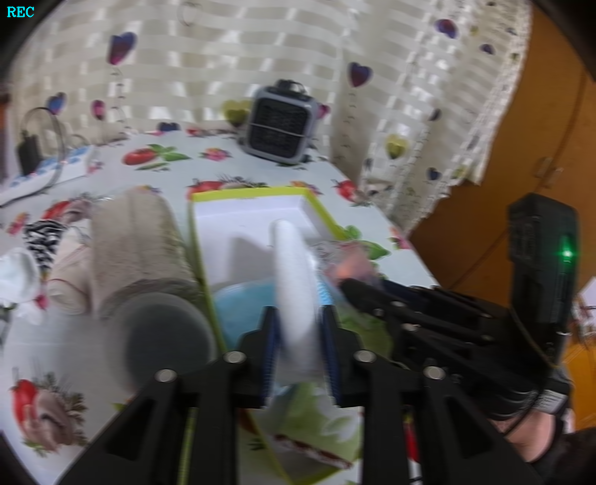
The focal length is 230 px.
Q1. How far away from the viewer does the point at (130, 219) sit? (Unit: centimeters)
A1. 13.9 centimetres

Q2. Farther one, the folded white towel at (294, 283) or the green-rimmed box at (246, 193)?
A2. The green-rimmed box

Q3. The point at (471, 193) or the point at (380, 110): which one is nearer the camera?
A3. The point at (380, 110)

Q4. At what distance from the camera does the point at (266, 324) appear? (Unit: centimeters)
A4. 10.0 centimetres

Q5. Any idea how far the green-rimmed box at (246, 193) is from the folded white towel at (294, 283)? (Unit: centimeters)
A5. 17.8 centimetres

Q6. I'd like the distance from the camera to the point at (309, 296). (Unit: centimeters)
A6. 11.6 centimetres

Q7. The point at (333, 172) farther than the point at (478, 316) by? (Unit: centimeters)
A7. 31.9 centimetres

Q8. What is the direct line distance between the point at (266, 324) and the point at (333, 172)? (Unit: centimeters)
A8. 39.3 centimetres

